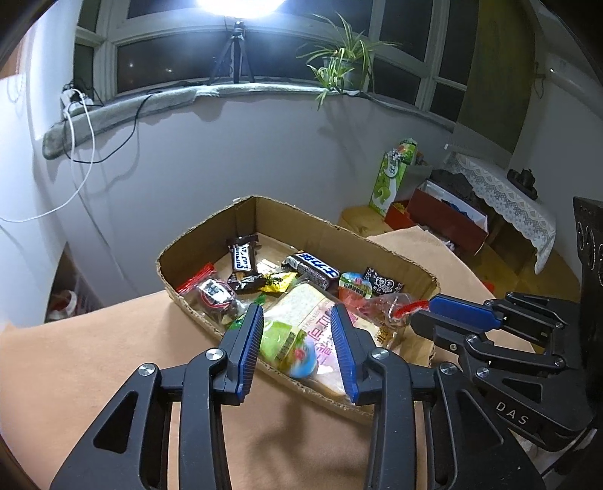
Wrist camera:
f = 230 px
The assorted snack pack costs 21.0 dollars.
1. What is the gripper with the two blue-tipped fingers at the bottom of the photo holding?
It isn't holding anything.
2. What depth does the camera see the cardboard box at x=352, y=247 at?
about 10.4 in
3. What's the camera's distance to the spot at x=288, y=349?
about 5.8 in
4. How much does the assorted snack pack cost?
The assorted snack pack costs 21.0 dollars.
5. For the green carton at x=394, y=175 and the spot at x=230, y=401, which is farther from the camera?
the green carton at x=394, y=175
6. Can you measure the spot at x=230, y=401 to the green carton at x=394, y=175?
about 34.1 in
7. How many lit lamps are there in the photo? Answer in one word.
One
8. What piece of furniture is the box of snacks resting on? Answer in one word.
Table
